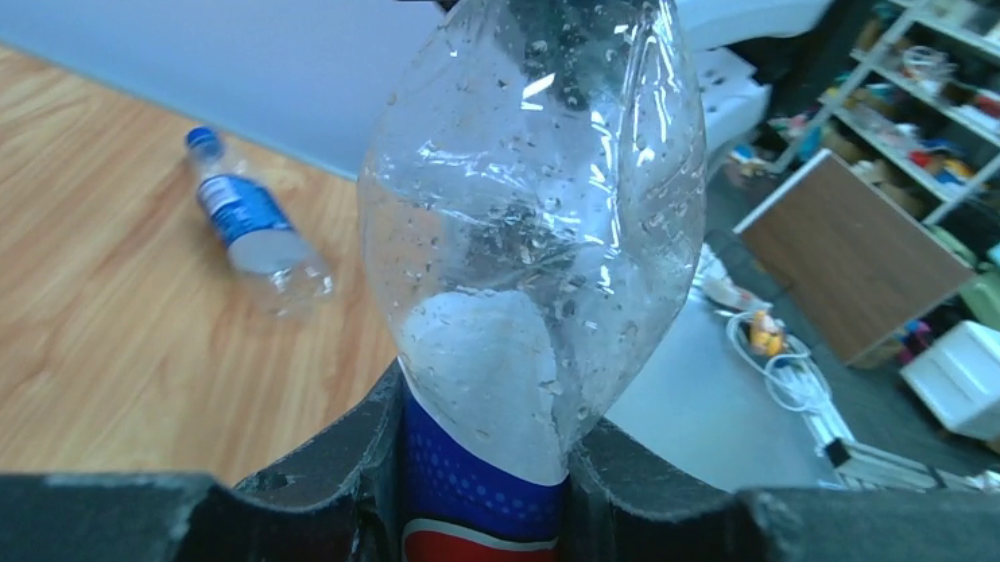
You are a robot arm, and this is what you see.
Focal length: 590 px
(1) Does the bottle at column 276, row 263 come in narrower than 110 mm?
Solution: Yes.
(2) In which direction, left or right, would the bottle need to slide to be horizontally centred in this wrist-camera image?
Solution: right
